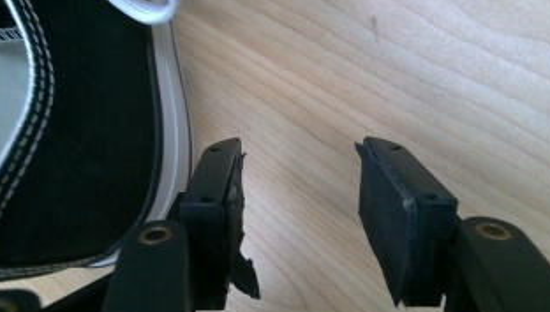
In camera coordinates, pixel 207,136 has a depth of 15.1 centimetres.
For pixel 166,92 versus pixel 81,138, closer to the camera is pixel 81,138.
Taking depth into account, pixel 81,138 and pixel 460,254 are 9.1 centimetres apart.
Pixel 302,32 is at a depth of 14.4 centimetres.
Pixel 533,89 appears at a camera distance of 13.2 centimetres.
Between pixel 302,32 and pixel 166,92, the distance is 5.7 centimetres.
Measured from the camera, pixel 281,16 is 14.6 centimetres away.
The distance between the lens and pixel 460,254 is 6.9 centimetres.
